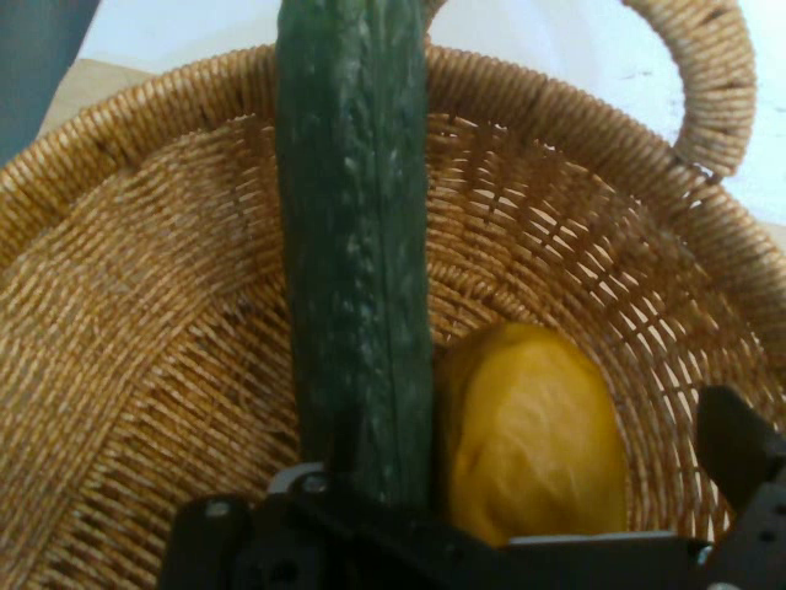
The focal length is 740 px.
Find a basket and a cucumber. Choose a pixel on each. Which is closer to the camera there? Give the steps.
Basket: pixel (145, 380), depth ≈ 25.3 cm
Cucumber: pixel (350, 58), depth ≈ 17.1 cm
Comparison: 17.1 < 25.3
Closer: cucumber
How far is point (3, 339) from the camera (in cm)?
22.5
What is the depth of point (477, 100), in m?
0.221
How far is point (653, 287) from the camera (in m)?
0.235
